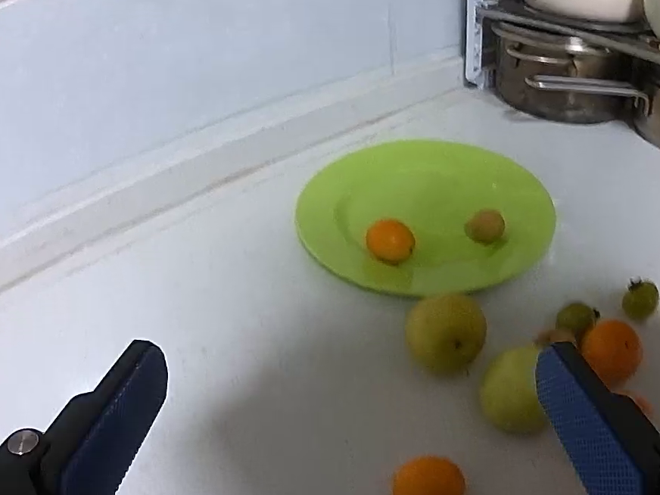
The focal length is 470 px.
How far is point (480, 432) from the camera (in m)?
0.240
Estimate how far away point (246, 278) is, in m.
0.364
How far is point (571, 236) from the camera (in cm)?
37.3
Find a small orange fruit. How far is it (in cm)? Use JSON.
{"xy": [611, 347], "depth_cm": 23.8}
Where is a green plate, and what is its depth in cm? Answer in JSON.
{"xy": [430, 187], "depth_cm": 44.2}
